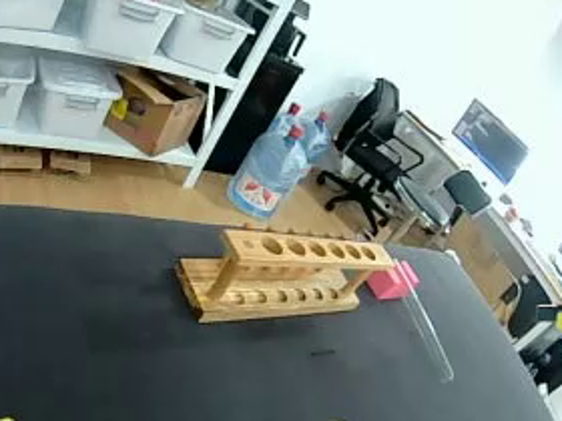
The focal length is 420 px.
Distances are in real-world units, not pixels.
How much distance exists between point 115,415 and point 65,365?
53 mm

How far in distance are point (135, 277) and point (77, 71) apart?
141.8 centimetres

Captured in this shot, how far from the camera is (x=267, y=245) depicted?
1.275 feet

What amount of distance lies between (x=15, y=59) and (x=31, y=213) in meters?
1.37

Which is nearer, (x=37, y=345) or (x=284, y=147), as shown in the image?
(x=37, y=345)

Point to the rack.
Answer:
[282, 277]

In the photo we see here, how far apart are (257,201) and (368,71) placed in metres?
1.23

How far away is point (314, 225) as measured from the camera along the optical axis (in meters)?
2.39

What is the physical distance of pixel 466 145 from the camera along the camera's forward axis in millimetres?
2846

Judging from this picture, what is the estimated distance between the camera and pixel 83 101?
1.42 m

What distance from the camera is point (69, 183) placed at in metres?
1.53

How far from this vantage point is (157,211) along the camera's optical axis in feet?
5.61

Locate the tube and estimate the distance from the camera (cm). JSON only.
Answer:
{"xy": [432, 335], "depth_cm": 63.0}

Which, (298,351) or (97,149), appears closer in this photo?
(298,351)

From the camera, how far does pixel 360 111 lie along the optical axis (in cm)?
255.6

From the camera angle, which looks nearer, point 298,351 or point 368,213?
point 298,351

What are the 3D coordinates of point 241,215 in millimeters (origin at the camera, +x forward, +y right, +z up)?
(2051, -189, -25)

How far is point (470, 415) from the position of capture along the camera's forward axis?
1.744 feet

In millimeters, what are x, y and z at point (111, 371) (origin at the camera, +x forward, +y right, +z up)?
(279, -123, -120)
